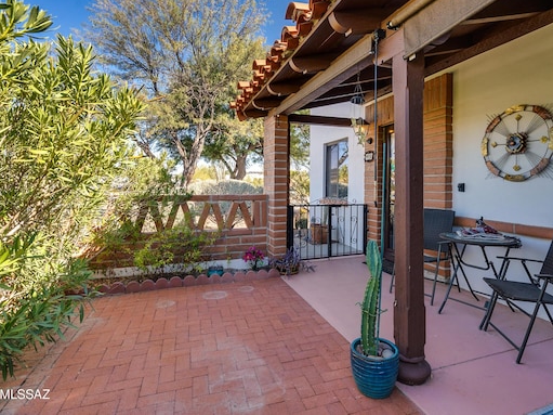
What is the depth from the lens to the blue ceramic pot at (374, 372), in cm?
198.1
